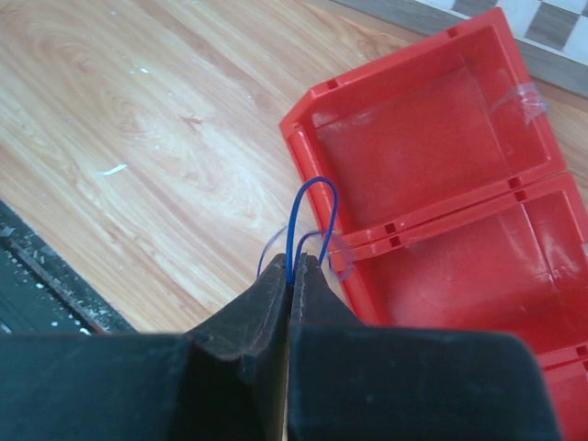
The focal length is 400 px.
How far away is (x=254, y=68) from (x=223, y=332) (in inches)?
13.49

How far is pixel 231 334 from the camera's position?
7.7cm

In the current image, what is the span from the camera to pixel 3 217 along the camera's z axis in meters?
0.44

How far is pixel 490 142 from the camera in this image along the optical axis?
13.07 inches

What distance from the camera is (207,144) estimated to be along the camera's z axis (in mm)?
389

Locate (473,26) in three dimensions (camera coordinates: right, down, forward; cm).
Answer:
(12.3, -13.3, 26.3)

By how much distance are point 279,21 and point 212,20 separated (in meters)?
0.07

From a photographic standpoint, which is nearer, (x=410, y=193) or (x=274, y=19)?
(x=410, y=193)

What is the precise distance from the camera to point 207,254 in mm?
392

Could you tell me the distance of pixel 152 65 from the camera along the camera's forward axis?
0.40m

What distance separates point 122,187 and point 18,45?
0.649 feet

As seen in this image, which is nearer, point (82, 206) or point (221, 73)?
point (221, 73)

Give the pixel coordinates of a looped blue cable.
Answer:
[292, 230]

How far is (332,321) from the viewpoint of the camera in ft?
0.28

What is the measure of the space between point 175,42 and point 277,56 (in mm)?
105

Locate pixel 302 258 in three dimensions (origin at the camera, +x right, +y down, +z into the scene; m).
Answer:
(0.003, 0.013, 0.136)

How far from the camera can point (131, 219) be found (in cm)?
40.8

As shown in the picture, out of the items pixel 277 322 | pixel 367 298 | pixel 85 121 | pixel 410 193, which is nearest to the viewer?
pixel 277 322
